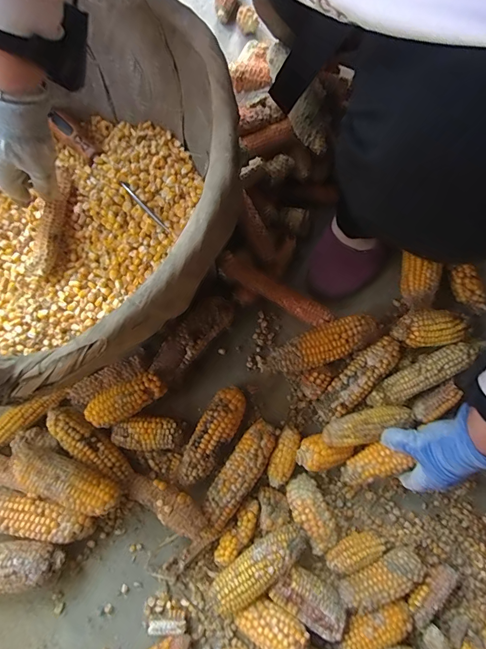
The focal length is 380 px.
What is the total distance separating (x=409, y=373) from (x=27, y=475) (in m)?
0.496

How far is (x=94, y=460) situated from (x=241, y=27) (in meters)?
0.720

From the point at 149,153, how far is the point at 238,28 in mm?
339

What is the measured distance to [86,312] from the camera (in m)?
0.464

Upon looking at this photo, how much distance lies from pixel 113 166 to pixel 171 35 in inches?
6.43

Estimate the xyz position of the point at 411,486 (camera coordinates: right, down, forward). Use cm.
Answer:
(20.2, 19.4, 45.3)

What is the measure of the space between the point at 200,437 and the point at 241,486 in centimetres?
7.8

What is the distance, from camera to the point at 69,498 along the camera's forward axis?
0.425 meters

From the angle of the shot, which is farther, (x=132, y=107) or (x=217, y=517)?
(x=132, y=107)

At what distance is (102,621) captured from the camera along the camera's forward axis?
1.548 ft

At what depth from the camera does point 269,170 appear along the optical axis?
1.791 feet

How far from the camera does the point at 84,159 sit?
50.2 cm

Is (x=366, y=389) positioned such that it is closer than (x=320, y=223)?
Yes

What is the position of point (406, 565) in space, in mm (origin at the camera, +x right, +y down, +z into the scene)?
(203, 298, 470)

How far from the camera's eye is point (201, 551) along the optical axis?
482mm

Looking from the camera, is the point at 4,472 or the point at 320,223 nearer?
the point at 4,472

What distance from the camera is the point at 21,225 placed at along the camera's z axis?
0.501 meters

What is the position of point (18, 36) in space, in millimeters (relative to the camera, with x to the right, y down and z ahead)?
(-185, -238, 307)

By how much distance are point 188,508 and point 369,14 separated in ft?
1.541

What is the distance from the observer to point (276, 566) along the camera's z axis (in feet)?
1.470

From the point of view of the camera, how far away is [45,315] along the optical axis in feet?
1.508
